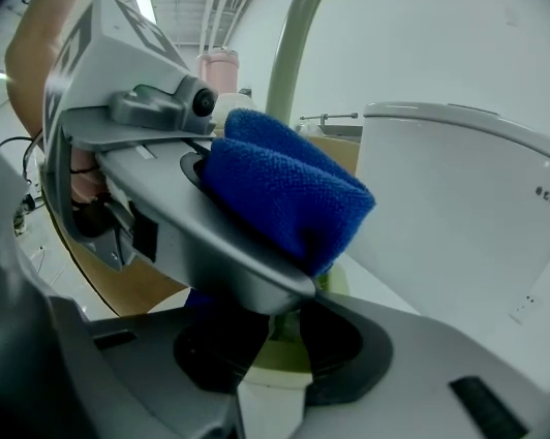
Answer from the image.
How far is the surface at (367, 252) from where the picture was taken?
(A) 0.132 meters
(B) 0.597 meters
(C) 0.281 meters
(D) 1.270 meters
(C) 0.281 meters
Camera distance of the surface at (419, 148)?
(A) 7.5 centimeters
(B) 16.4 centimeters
(B) 16.4 centimeters
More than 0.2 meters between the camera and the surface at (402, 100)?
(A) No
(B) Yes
(B) Yes
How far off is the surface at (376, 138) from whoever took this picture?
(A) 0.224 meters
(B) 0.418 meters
(A) 0.224 meters
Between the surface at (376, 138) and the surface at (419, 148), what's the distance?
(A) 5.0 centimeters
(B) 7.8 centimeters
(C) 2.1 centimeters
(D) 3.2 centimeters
(B) 7.8 centimeters
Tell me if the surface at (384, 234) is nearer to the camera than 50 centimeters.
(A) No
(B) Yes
(B) Yes
